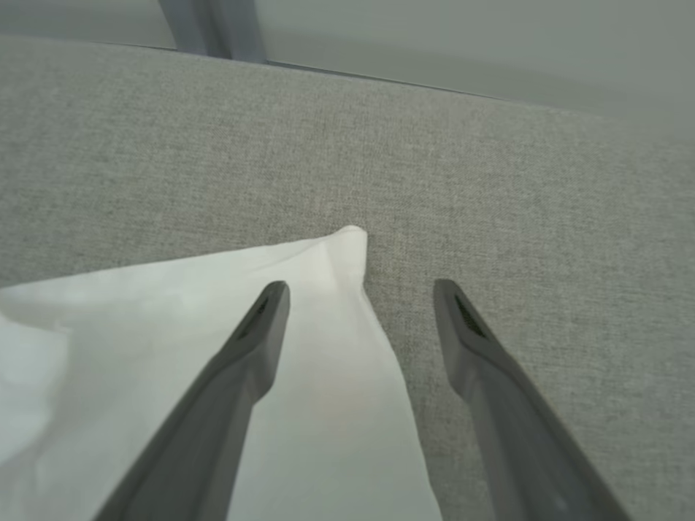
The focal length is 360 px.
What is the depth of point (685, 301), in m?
0.141
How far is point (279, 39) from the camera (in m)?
0.443
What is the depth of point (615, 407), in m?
0.126
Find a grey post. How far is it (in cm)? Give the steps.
Location: (209, 28)
Opposite edges: (171, 31), (260, 31)
Apparent size = 260 - 171 = 89 px
Real size ≈ 11.4 cm
Distance from the camera = focal length · real size / apparent size = 360 · 11.4 / 89 = 46.1 cm
